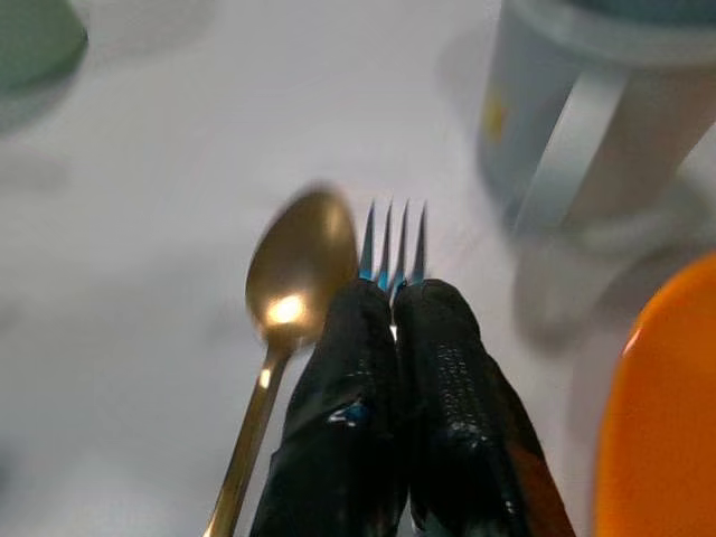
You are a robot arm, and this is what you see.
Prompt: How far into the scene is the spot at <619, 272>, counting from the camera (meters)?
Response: It's about 0.163 meters away.

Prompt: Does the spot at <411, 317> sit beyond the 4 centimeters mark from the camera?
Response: Yes.

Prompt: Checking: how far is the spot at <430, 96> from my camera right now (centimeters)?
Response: That's 21.5 centimeters.

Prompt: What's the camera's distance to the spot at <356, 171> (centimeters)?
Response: Estimated at 18.8 centimeters.

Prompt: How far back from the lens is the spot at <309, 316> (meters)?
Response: That's 0.151 meters.

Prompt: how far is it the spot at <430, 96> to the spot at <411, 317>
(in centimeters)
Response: Roughly 16.5 centimeters in a straight line.

